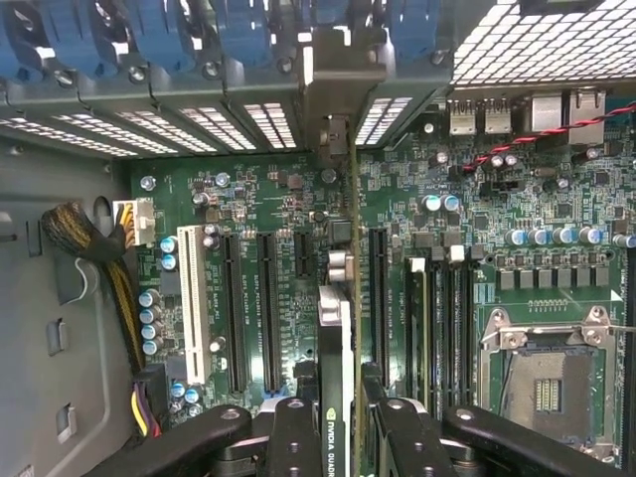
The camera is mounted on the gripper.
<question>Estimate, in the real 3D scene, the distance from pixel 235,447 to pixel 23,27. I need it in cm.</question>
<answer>11.7 cm</answer>
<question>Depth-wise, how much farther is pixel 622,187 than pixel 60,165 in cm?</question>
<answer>4.4 cm</answer>
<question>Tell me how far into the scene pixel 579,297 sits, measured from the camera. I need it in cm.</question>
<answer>21.8 cm</answer>
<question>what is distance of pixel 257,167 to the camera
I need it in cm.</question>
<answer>21.6 cm</answer>
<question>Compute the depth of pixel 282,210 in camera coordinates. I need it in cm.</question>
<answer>21.8 cm</answer>
